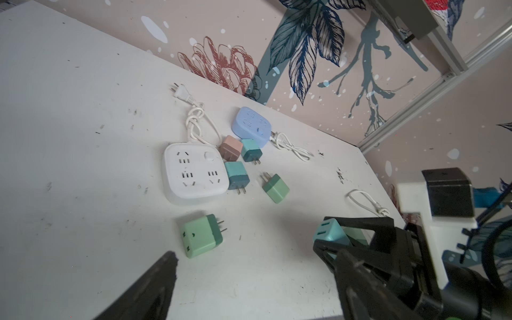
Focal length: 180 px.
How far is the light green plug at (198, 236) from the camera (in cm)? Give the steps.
Physical size ≈ 5.0 cm
Edges: (183, 242), (219, 229)
Size in pixels = √((219 - 183)² + (242 - 229)²) = 38 px
Depth = focal length · physical size / size in pixels = 180 · 5.0 / 38 = 23.7 cm
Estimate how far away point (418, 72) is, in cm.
65.0
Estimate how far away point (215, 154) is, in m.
0.330
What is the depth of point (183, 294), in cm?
21.6
